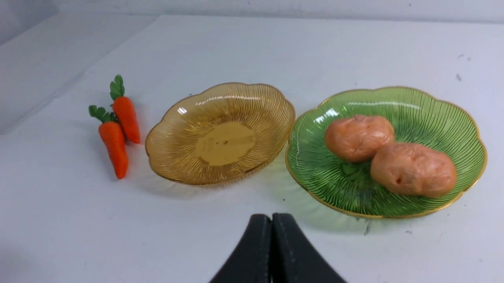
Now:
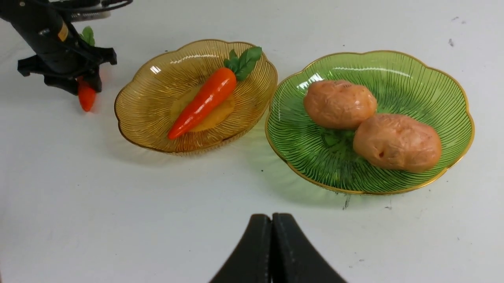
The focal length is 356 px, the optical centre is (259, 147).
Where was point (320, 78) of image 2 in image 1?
[335, 112]
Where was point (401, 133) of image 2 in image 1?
[415, 160]
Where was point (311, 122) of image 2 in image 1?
[329, 153]
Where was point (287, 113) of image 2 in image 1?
[306, 145]
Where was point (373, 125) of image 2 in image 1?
[388, 153]
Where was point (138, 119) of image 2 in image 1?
[167, 156]
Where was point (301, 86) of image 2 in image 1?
[317, 121]
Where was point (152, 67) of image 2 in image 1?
[179, 109]
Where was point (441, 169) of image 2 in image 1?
[457, 193]
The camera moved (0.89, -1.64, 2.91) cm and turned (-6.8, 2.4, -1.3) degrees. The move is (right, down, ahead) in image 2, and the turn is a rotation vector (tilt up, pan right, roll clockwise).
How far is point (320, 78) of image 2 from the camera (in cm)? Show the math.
Same point in image 1: (335, 112)
Lens distortion: small
Without the rotation = (335, 112) rotated by (6.8, -2.4, 1.3) degrees = (322, 71)
Shift in y = 71 - 78 = -7 px, too small to triangulate
Depth by eye ≈ 52.1 cm
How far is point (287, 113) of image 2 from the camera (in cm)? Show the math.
Same point in image 1: (306, 145)
Lens distortion: small
Without the rotation = (306, 145) rotated by (6.8, -2.4, 1.3) degrees = (292, 104)
Shift in y = 104 - 113 = -9 px, too small to triangulate
Depth by eye ≈ 50.2 cm
